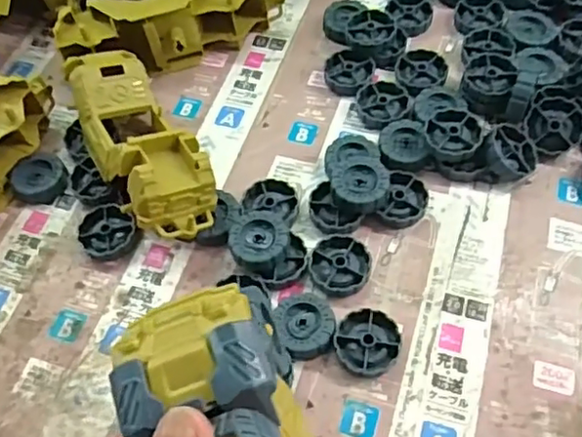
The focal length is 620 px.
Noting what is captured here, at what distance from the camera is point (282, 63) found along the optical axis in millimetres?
503

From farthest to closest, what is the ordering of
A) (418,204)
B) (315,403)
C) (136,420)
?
(418,204), (315,403), (136,420)

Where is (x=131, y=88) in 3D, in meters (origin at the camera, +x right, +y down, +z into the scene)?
(-0.115, -0.094, 0.443)

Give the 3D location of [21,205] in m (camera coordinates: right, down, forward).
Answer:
(-0.194, -0.010, 0.446)

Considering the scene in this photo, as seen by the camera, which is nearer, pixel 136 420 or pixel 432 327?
pixel 136 420

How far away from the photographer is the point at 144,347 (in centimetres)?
22.6

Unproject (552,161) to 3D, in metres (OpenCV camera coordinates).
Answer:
(0.185, -0.041, 0.438)

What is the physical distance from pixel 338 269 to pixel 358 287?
0.056ft

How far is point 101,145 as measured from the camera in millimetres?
414

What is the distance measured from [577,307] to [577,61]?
0.197 metres

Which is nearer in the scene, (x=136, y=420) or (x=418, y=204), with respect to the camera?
(x=136, y=420)

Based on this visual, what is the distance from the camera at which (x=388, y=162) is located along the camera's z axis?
431 mm

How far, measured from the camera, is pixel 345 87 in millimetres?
473

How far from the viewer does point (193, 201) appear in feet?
1.285

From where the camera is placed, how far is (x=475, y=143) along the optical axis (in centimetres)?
41.7

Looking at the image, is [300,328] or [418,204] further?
[418,204]

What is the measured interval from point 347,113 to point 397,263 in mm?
131

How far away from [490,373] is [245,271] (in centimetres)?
16.0

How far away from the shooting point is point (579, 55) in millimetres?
472

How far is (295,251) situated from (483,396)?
0.143 metres

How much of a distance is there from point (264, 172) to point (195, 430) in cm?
26.6

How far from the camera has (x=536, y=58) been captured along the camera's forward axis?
0.468m

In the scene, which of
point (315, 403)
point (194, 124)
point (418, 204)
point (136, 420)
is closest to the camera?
point (136, 420)
